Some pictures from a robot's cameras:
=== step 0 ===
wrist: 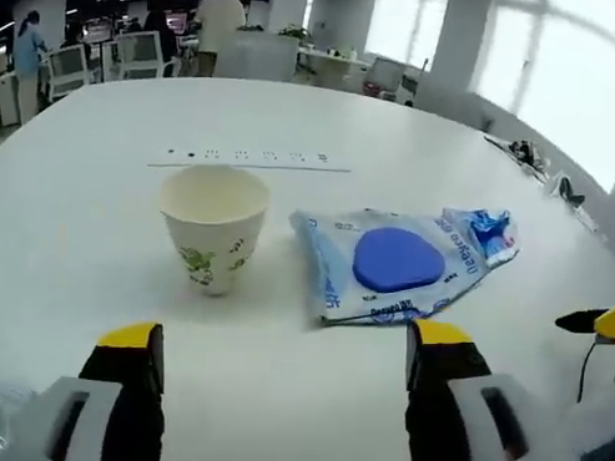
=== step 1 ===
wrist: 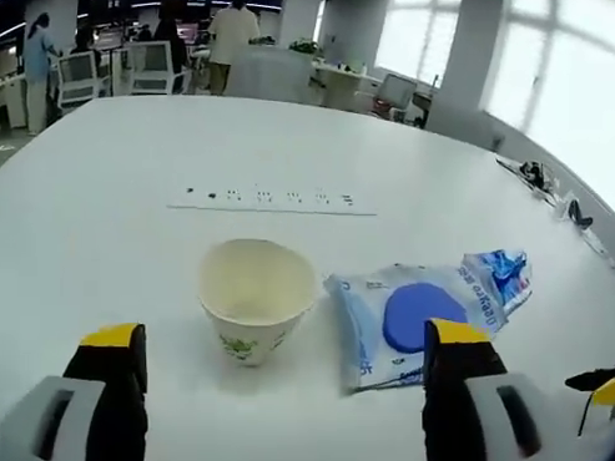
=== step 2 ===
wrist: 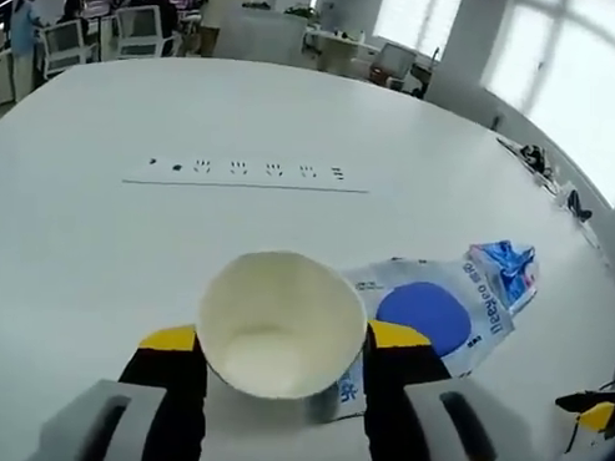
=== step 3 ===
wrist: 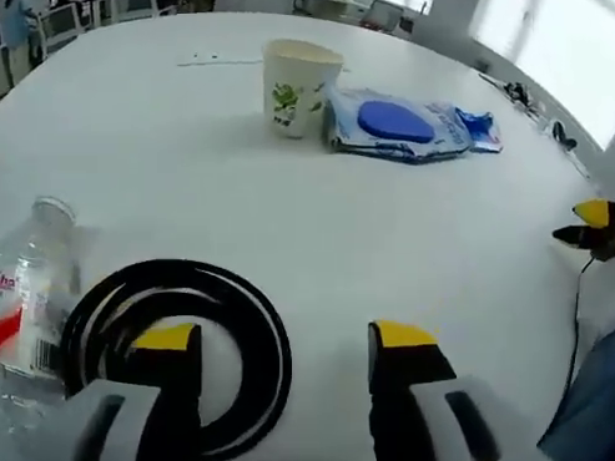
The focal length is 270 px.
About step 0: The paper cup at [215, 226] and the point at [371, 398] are 0.155m apart.
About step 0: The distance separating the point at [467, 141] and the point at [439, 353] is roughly 0.966m.
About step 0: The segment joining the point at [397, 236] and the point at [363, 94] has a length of 2.828m.
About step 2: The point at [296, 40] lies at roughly 1.101m from the camera.
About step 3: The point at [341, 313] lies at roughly 0.149m from the camera.
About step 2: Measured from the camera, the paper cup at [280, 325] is 0.111m away.
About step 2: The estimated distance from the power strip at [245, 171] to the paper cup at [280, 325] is 0.217m.
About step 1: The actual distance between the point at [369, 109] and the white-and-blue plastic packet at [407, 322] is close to 2.930m.
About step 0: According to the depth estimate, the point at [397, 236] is 0.270m from the camera.
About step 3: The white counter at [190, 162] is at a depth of 0.194m.
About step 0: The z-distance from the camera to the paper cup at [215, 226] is 0.137m.
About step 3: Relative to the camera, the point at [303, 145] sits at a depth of 0.234m.
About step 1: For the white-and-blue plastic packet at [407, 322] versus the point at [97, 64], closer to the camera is the white-and-blue plastic packet at [407, 322].
